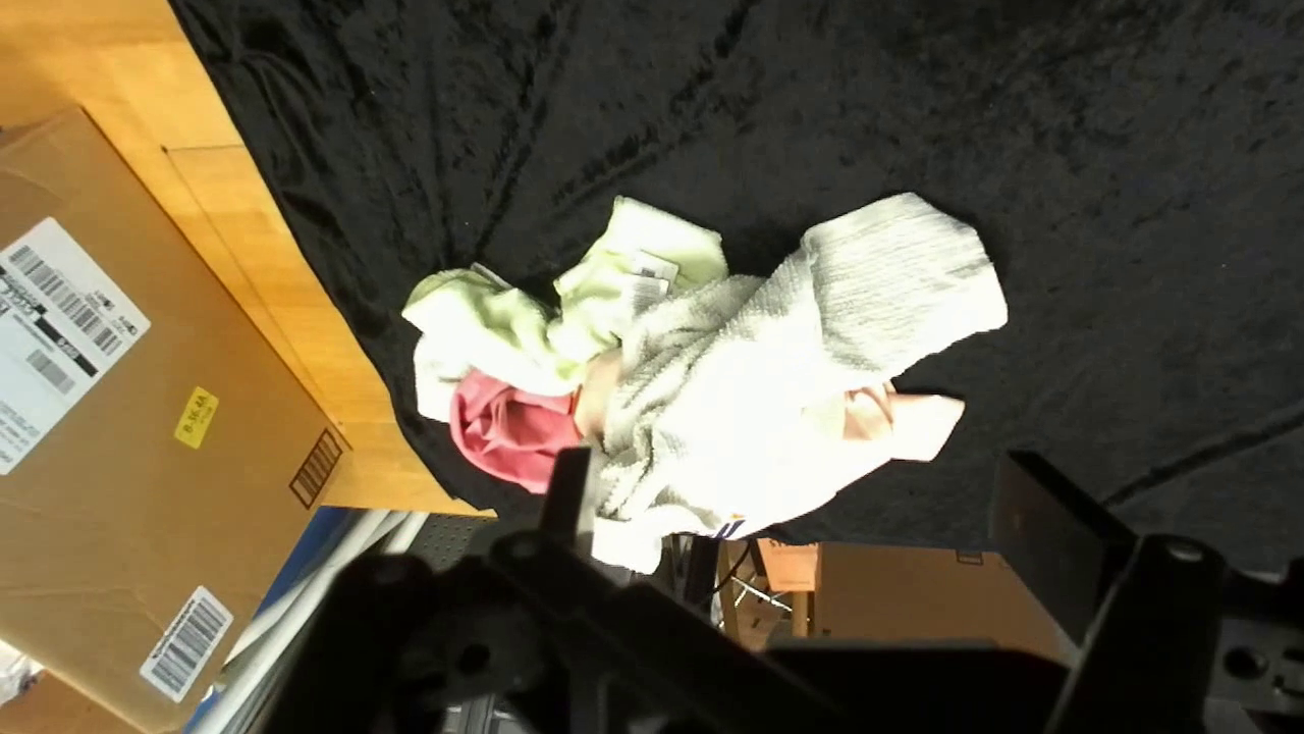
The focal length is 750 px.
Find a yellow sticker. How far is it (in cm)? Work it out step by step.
Pixel: (198, 418)
Opposite edges: (184, 444), (208, 392)
Span in the image = √((208 - 184)² + (444 - 392)²) = 57 px
Real span ≈ 4.6 cm
Depth = focal length × real span / span in the image = 750 × 4.6 / 57 = 60.5 cm
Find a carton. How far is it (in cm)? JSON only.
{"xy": [153, 409], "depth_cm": 57.8}
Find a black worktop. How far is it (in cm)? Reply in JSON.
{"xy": [1121, 253], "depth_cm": 49.7}
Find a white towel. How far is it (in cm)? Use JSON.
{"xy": [734, 367], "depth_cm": 46.0}
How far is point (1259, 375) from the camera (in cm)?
54.5
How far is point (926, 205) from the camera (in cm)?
48.5
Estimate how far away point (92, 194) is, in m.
0.553
